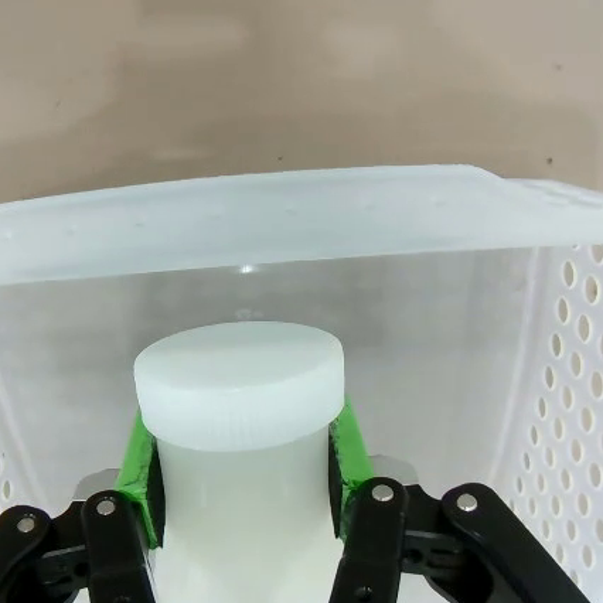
Please tell me how long the flat cap is. (in m)
0.05
